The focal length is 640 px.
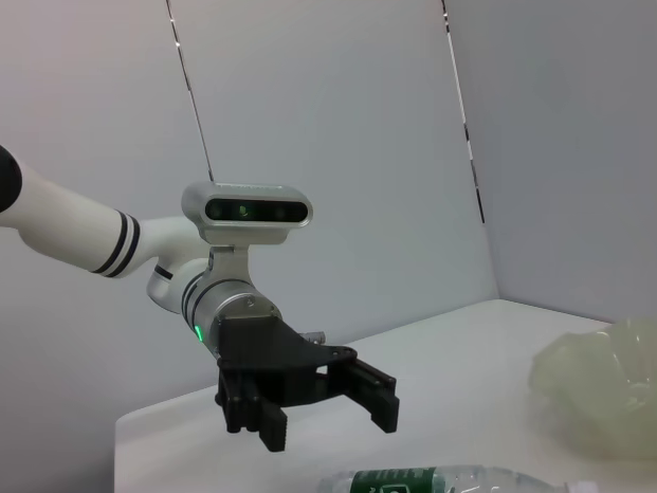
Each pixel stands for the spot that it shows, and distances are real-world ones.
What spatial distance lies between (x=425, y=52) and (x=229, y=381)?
2.374ft

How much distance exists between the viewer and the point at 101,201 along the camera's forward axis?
85.8 cm

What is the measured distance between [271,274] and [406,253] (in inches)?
8.44

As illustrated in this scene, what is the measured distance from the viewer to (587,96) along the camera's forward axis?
2.415 ft

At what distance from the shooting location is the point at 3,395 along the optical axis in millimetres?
838

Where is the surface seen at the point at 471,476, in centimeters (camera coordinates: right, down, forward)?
(8.8, 14.2, 39.7)

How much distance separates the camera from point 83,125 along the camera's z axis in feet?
2.78

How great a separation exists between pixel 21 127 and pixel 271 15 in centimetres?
36.4

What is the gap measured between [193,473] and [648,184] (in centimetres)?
55.4

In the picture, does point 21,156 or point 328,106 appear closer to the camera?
point 21,156

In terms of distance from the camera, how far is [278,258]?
93.4 cm

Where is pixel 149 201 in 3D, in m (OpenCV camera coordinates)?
(-0.242, -0.061, 0.876)

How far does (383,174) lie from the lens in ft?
3.19

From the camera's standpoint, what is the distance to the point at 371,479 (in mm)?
406

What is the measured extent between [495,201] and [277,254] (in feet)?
1.11

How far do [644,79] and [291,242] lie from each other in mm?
499

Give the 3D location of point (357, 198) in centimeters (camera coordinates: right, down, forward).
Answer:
(4.3, -7.3, 96.2)

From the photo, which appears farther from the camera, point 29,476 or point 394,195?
point 394,195

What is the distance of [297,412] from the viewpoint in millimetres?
724

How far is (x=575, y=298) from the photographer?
85.0cm
